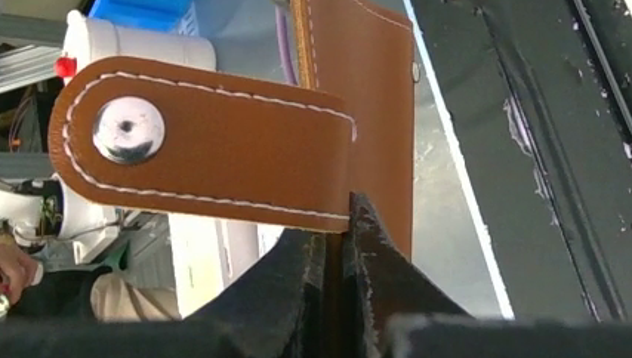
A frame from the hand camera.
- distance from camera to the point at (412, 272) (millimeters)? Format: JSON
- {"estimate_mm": 93}
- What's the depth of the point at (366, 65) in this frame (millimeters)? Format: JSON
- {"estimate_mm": 161}
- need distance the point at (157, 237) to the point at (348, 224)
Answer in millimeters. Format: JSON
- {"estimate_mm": 863}
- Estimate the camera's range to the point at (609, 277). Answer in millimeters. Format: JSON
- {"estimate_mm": 393}
